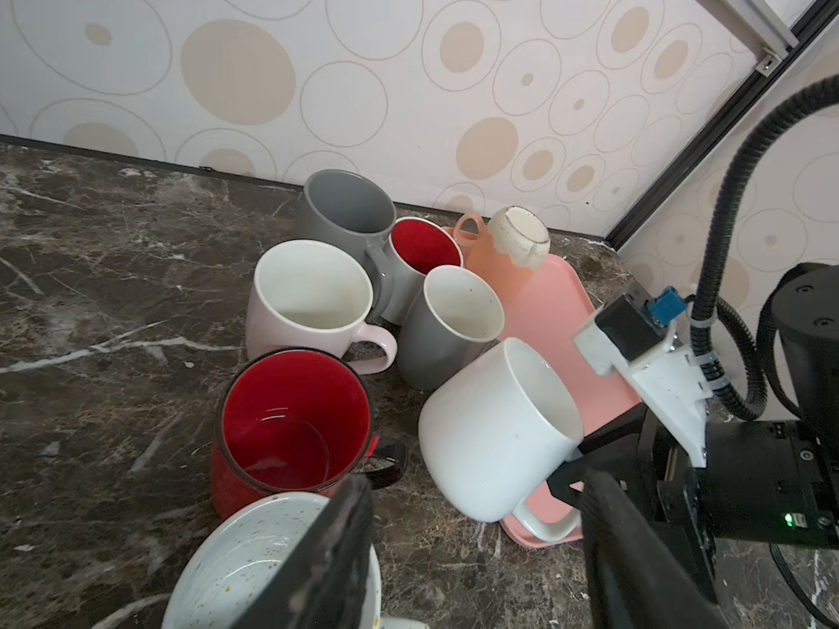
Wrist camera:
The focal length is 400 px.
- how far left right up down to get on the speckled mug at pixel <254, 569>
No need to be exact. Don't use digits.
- twelve centimetres left; fourteen centimetres down
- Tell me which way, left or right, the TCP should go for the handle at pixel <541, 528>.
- right
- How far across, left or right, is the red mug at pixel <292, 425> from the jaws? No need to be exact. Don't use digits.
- fourteen centimetres left
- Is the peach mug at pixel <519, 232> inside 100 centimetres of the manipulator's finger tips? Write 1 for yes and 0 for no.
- 1
